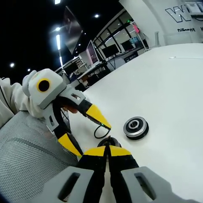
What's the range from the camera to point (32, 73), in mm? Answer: Estimated at 151 mm.
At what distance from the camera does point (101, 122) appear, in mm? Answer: It's about 139 mm away.
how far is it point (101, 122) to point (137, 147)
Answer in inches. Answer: Around 2.8 in, point to point.
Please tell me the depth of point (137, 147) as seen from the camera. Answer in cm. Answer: 12.1 cm or so.
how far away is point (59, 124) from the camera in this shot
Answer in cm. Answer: Its depth is about 14.5 cm.
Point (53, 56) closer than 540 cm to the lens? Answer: Yep.
